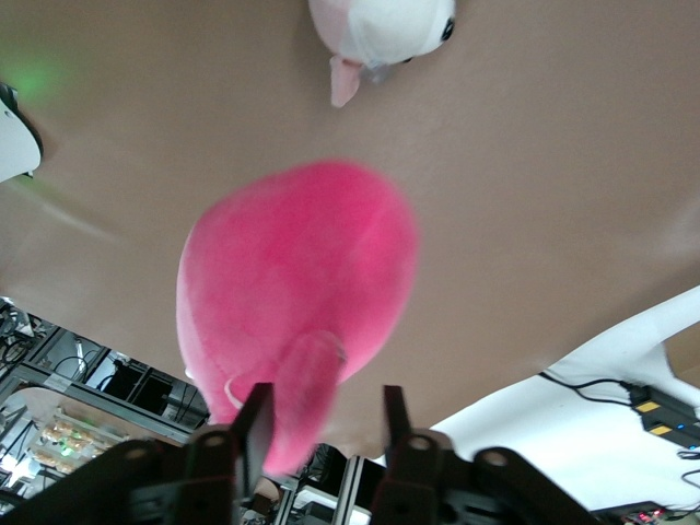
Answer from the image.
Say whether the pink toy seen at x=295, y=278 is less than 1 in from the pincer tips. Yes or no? No.
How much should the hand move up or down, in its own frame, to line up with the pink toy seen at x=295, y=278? Up by 2.1 in.
